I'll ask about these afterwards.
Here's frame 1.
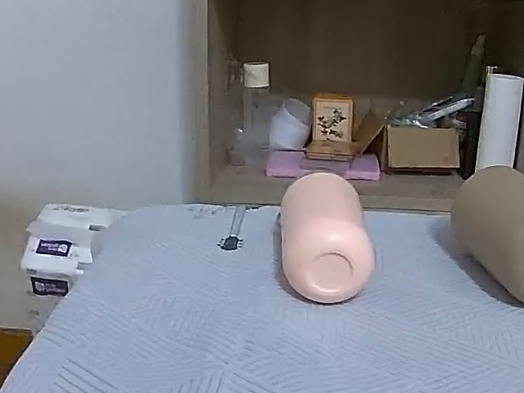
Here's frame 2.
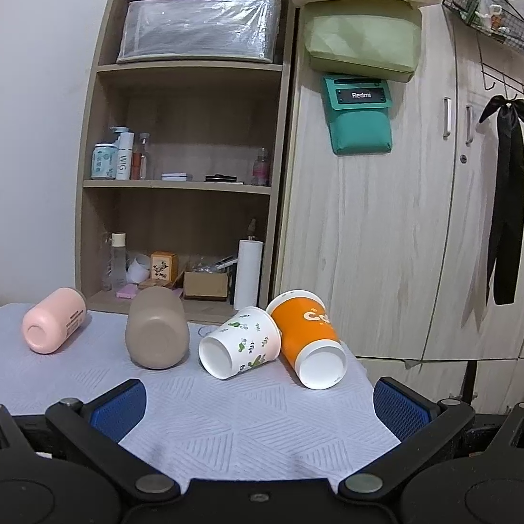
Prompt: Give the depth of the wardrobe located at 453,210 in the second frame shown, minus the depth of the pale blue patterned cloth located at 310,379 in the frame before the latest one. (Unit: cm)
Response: 39.4 cm.

